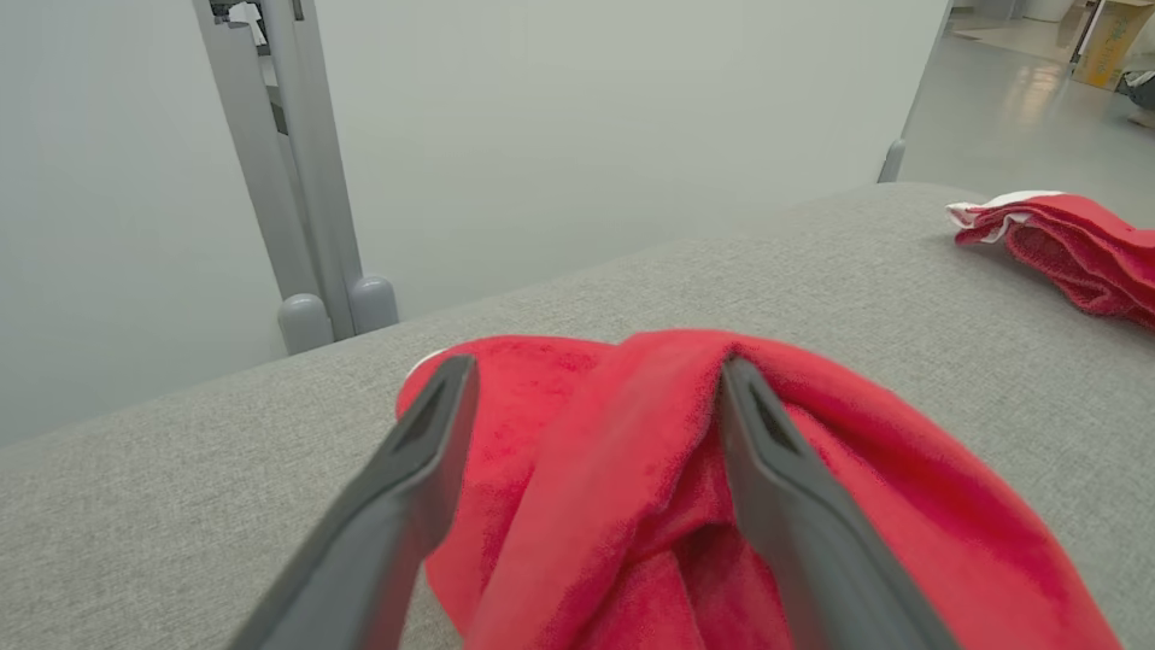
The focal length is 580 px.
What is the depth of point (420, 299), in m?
0.60
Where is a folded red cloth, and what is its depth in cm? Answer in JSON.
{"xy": [1133, 268], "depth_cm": 31.1}
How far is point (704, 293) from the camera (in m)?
0.33
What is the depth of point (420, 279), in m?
0.59
